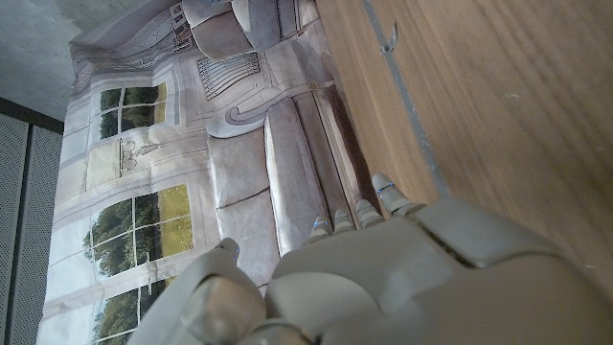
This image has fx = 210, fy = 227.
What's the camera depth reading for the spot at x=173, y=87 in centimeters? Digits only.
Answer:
66.0
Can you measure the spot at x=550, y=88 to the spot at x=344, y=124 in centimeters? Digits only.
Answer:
43.3
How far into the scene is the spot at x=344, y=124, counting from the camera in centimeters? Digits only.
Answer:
52.1
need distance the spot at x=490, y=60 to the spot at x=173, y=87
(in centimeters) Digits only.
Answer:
76.4
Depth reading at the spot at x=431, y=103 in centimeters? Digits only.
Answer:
18.7
